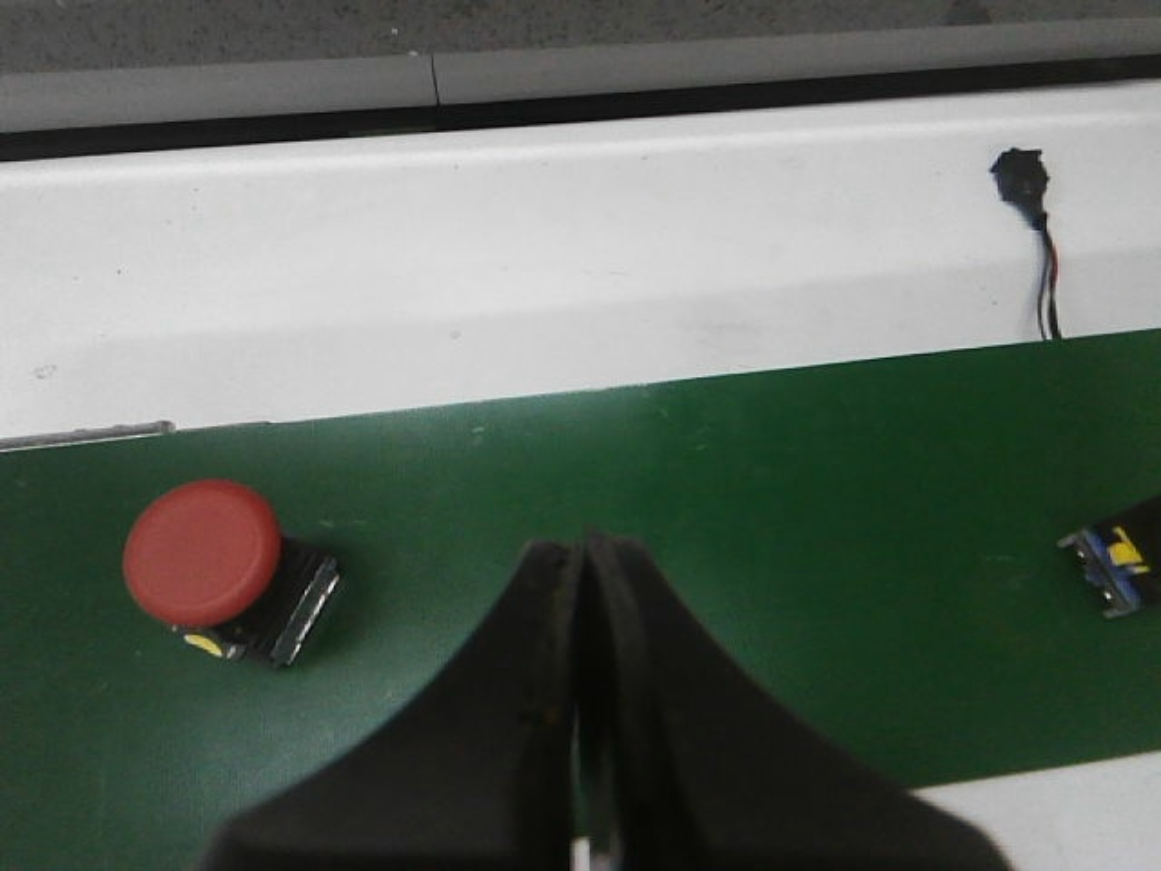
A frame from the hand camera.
> How far back from the lens is the red button, in millimeters? A rough figure will do. Say it as you would aloud.
Two hundred fifty millimetres.
> What would you say the width of the red button is, in millimeters? A rough figure will do. Say it as you would aloud.
Forty-one millimetres.
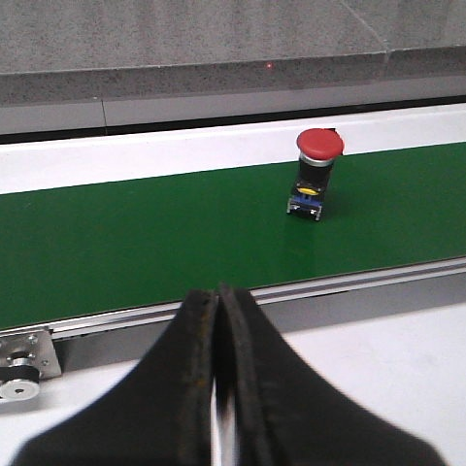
> How far back from the lens is the red-capped button at [320, 145], in millimeters? A rough figure will do. Say it as you would aloud.
Three hundred sixty-nine millimetres.
> What would you say the width of the red-capped button at [320, 145] is, in millimeters? A rough figure will do. Say it as you would aloud.
Thirty-five millimetres.
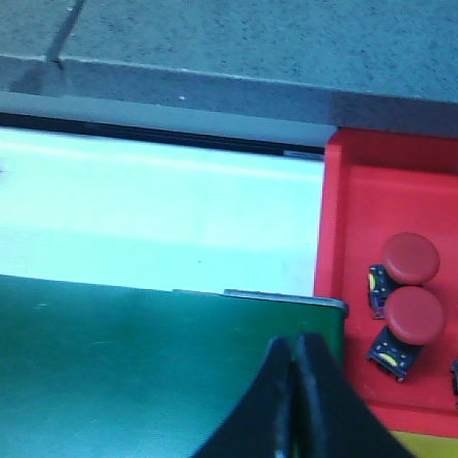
> How far back from the lens is the red-capped button at [413, 311], in millimeters? A rough figure will do. Say it as you would aloud.
Three hundred twelve millimetres.
